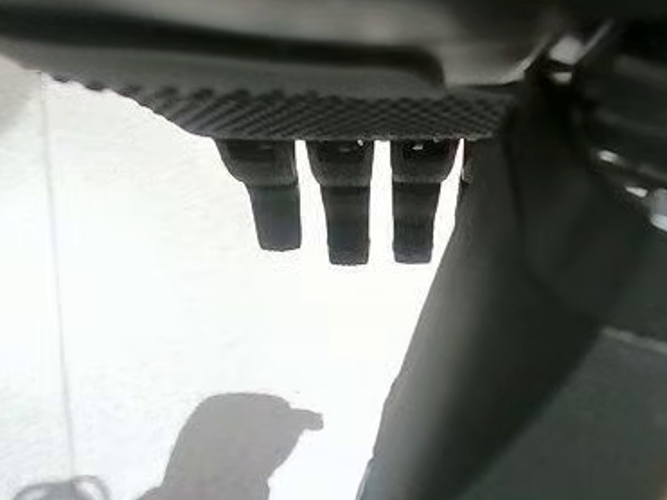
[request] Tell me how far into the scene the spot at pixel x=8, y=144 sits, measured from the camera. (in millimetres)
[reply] Around 667 millimetres
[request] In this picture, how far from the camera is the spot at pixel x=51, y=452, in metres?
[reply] Around 0.521 metres
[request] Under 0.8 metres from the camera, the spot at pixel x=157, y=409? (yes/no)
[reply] Yes
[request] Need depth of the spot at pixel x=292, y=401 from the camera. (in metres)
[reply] Around 0.571 metres
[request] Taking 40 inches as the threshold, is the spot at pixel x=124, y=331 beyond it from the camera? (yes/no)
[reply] No
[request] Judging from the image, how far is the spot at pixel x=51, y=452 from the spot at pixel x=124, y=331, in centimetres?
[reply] Around 11.9 centimetres
